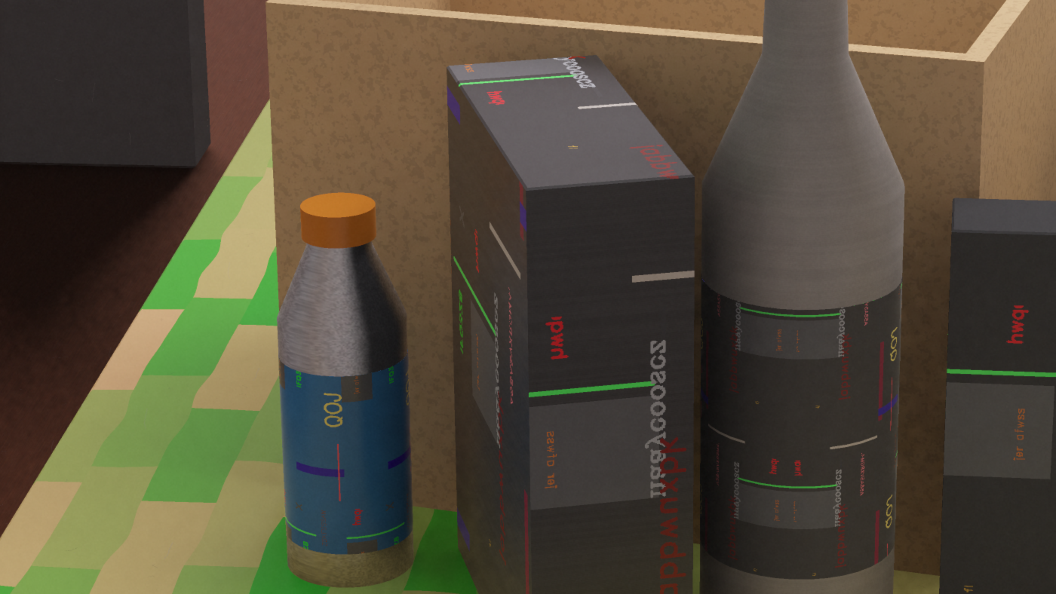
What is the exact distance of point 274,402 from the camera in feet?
5.006

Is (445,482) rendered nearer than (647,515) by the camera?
No

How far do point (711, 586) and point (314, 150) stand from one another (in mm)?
255

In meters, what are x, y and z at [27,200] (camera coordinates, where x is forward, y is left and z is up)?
(3.807, 0.580, 0.112)

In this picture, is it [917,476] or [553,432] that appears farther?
[917,476]

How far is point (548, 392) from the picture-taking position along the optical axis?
1187 mm

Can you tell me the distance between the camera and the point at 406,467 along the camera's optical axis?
1341 mm

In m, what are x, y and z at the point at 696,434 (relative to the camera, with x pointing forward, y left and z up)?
(1.358, -0.070, -0.057)

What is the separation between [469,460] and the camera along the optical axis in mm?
1326

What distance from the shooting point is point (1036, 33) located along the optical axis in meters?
1.366

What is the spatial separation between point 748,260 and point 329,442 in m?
0.206

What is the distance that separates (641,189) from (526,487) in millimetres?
122

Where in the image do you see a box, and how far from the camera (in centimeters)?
(569,333), 118.0 centimeters

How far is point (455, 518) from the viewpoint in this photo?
1402 mm

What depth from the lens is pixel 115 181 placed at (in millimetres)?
3867

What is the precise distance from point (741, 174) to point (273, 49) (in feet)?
0.804

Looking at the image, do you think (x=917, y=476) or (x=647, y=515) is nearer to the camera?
(x=647, y=515)

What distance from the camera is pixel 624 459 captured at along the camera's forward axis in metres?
1.202
